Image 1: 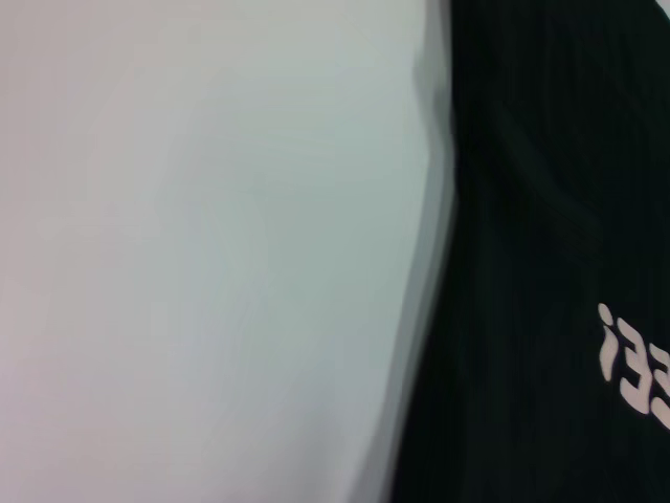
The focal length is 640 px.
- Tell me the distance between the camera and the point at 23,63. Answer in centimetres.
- 17.5 cm
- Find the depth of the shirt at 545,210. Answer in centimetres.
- 35.6 cm
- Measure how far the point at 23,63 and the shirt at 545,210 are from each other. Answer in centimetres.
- 27.4 cm
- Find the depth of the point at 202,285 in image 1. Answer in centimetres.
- 19.2 cm
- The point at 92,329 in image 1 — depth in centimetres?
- 16.5 cm
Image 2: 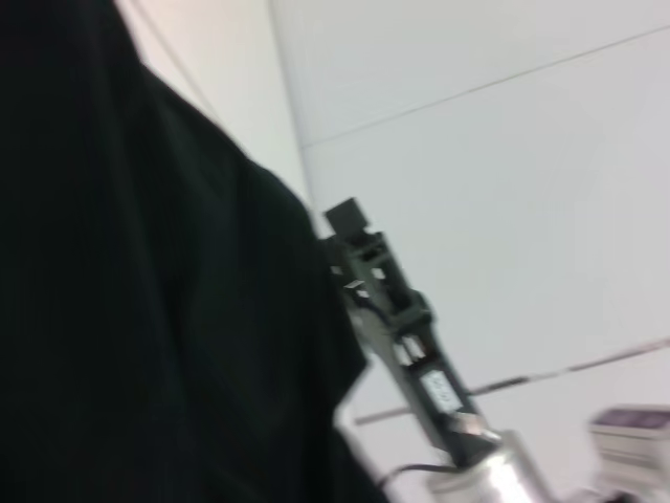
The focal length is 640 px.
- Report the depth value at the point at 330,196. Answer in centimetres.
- 79.0 cm
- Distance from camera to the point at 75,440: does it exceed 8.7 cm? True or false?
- true
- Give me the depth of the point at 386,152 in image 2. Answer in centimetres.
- 79.1 cm
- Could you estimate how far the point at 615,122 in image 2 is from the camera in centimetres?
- 73.9 cm
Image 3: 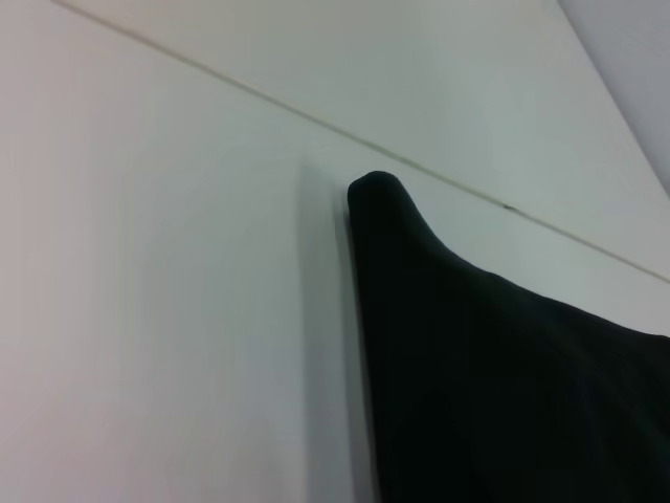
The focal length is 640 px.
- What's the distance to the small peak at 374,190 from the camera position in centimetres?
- 31.4 cm
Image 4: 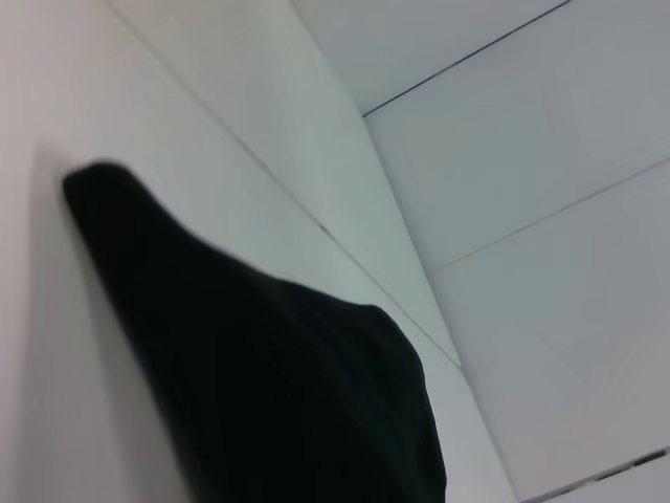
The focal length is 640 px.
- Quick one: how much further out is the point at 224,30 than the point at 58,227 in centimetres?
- 34.7 cm
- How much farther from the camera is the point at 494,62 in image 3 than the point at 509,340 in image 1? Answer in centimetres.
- 31.0 cm
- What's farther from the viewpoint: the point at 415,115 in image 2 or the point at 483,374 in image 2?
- the point at 415,115 in image 2
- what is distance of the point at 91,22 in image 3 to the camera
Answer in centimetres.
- 25.7 cm
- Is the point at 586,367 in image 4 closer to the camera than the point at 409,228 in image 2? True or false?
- false
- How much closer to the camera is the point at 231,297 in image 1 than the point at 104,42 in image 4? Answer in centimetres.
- 14.1 cm
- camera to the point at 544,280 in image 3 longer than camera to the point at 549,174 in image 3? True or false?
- false
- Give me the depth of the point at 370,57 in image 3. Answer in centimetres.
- 41.9 cm
